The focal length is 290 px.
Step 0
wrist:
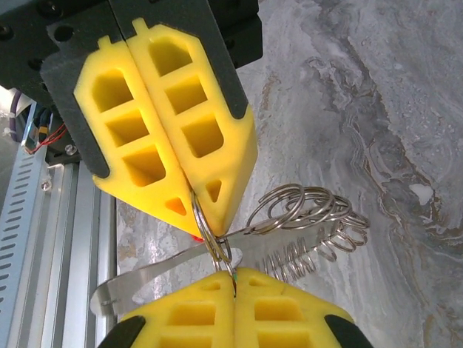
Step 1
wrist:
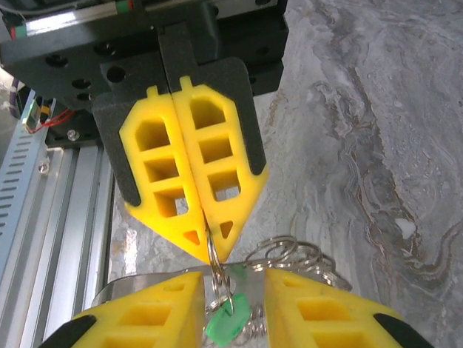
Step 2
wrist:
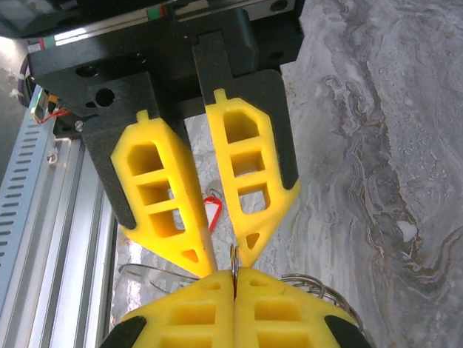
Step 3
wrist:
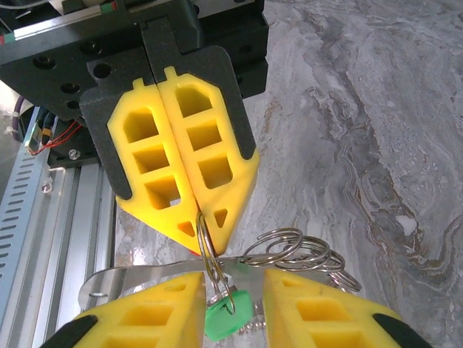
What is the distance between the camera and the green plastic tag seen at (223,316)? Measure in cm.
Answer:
Its depth is about 11.1 cm.
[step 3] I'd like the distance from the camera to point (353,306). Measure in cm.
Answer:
Looks like 6.6 cm.
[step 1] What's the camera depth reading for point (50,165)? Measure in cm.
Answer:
Point (50,165) sits about 33.4 cm away.
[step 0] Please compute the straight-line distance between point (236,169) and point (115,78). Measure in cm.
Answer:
Somewhere around 4.5 cm.
